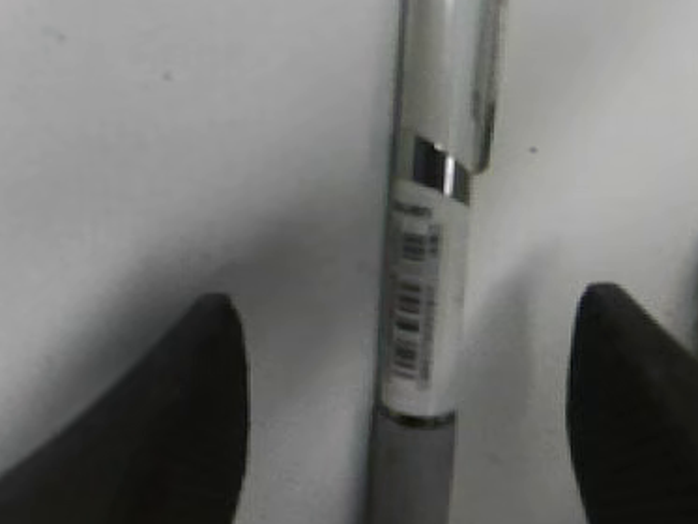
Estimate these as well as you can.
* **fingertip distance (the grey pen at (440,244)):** 18 mm
